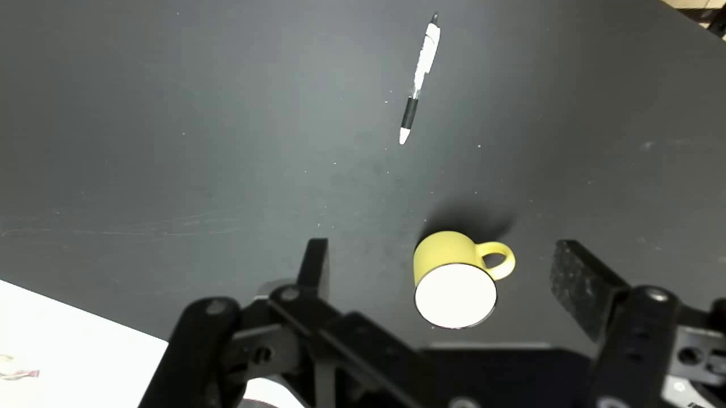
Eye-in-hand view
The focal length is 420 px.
How far is the cup seen at (x=455, y=296) from me, looking through this camera? In cm, please.
Answer:
approx. 48.3 cm
Is the breadth of the cup seen at (x=455, y=296) smaller than 5.5 cm?
Answer:
no
